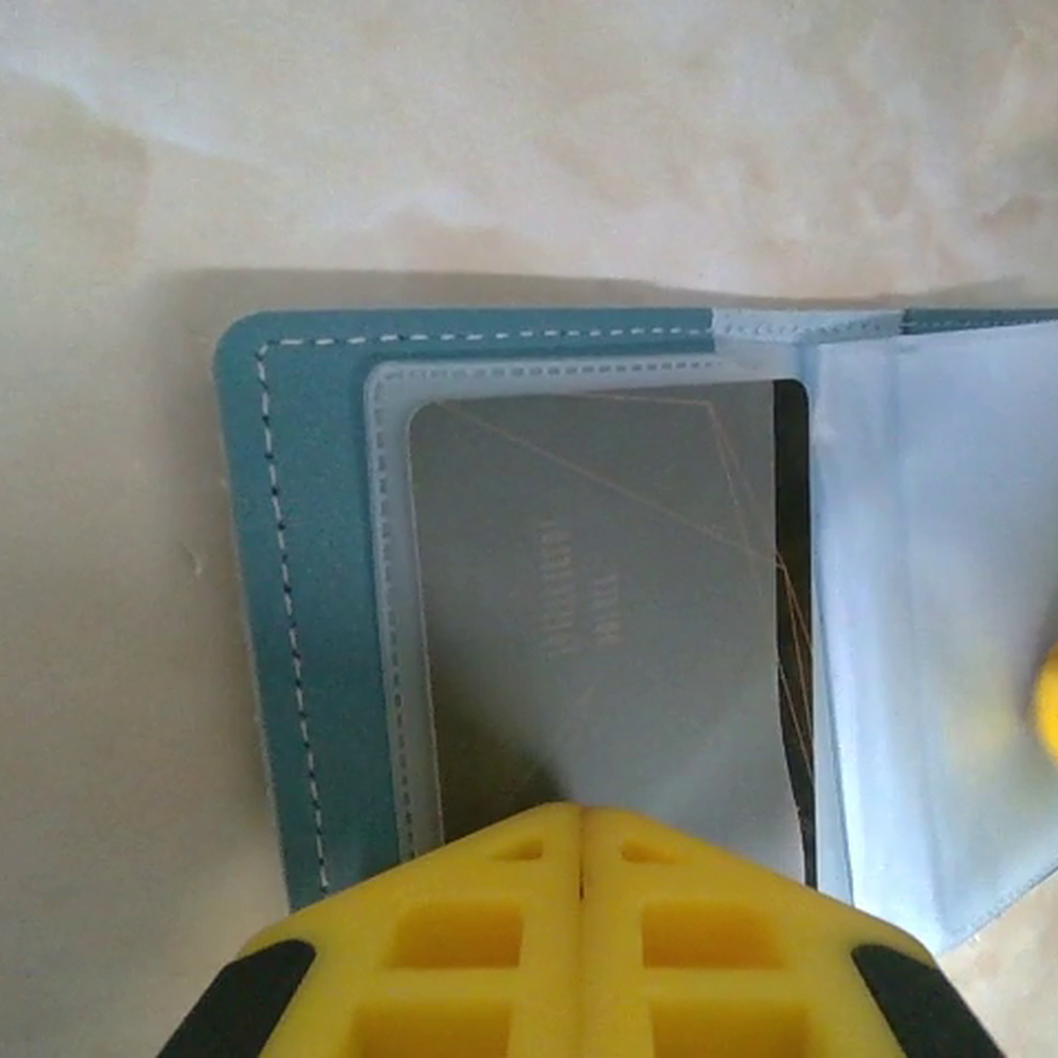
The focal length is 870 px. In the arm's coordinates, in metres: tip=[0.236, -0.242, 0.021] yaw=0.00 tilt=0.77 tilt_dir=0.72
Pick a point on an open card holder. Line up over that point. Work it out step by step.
Open card holder: pixel (298, 631)
Going straight down, the gripper lands at: (536, 831)
Offset right in the picture ~ -0.029 m
Offset up in the picture ~ 0.025 m
Picture right, in the arm's axes = (cos(yaw), sin(yaw)) = (cos(0.00), sin(0.00)) = (1.000, 0.000)
Picture up, in the arm's axes = (-sin(yaw), cos(yaw)) = (0.000, 1.000)
Move = offset right * picture right + offset up * picture up = -0.029 * (1.000, 0.000) + 0.025 * (0.000, 1.000) = (-0.029, 0.025) m
New position = tip + move = (0.236, -0.242) + (-0.029, 0.025) = (0.207, -0.217) m
Length of the move = sqrt((-0.029)**2 + 0.025**2) = 0.038 m
Already lined up (within 0.02 m)? 0.038 >= 0.02, so no
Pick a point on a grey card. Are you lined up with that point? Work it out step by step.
Grey card: pixel (589, 585)
Going straight down, the gripper lands at: (536, 831)
Offset right in the picture ~ 0.005 m
Offset up in the picture ~ 0.029 m
Picture right, in the arm's axes = (cos(yaw), sin(yaw)) = (cos(0.00), sin(0.00)) = (1.000, 0.000)
Picture up, in the arm's axes = (-sin(yaw), cos(yaw)) = (0.000, 1.000)
Move = offset right * picture right + offset up * picture up = 0.005 * (1.000, 0.000) + 0.029 * (0.000, 1.000) = (0.005, 0.029) m
New position = tip + move = (0.236, -0.242) + (0.005, 0.029) = (0.241, -0.213) m
Length of the move = sqrt(0.005**2 + 0.029**2) = 0.029 m
Lined up (within 0.02 m)? 0.029 >= 0.02, so no
